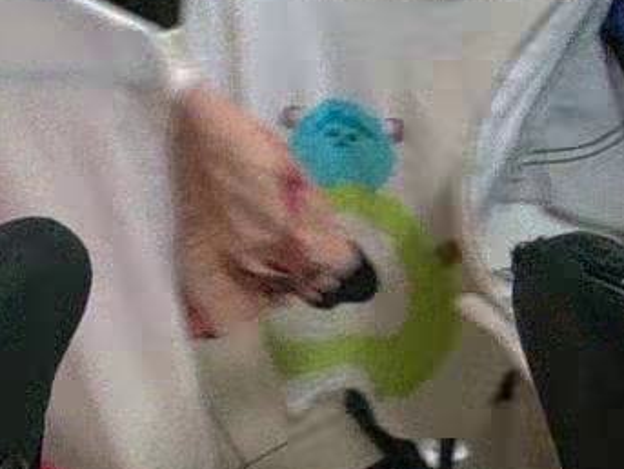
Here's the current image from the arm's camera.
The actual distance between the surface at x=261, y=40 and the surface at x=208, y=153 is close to 0.26 meters.
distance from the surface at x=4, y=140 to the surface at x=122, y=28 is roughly 0.09 meters
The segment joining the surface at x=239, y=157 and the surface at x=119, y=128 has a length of 0.05 meters.
